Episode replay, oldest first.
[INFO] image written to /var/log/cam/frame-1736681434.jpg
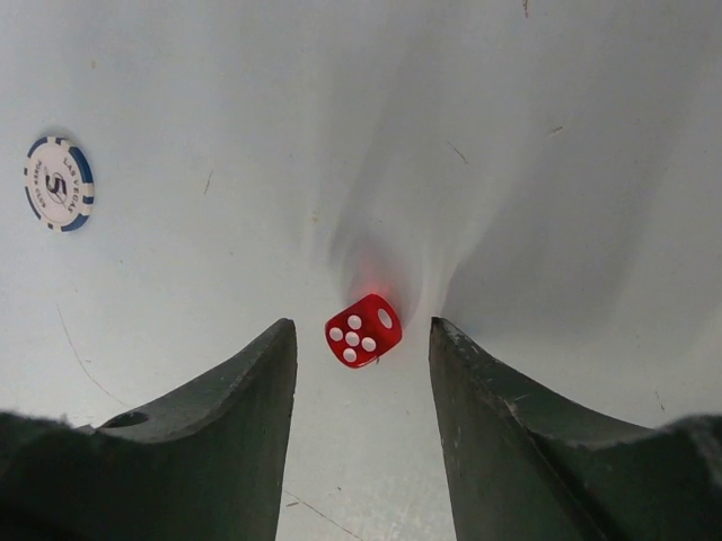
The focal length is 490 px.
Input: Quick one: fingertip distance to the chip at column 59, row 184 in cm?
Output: roughly 14.8 cm
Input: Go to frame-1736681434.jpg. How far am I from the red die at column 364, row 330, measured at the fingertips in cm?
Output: Estimated at 0.6 cm.
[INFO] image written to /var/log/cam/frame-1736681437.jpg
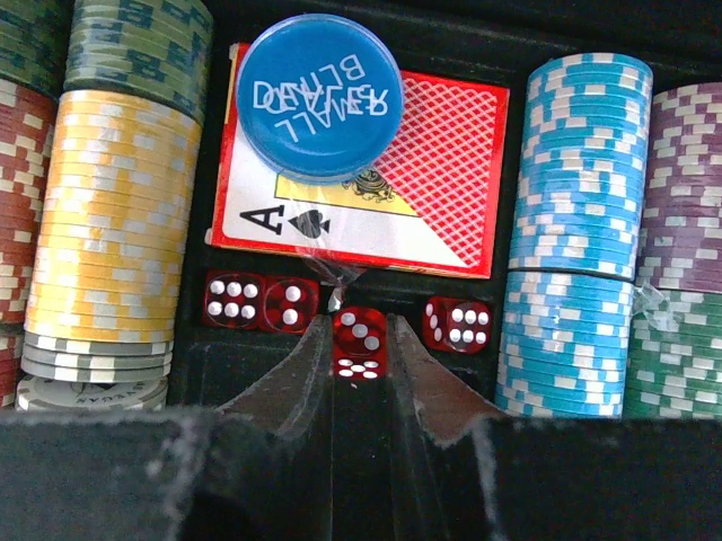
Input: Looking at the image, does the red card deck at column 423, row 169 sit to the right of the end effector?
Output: yes
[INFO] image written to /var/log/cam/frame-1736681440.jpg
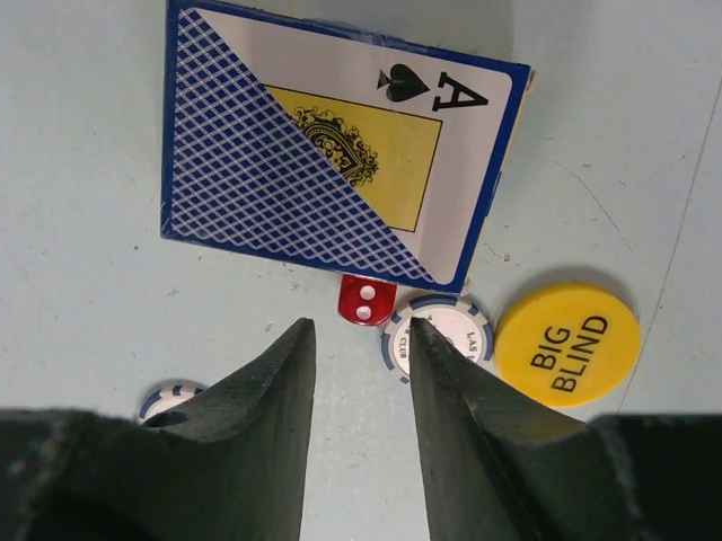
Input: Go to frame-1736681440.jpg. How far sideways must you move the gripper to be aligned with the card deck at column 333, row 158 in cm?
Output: 0.8 cm to the left, more or less.
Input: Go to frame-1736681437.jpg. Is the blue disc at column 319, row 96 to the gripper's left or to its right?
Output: Left, judging by the image.
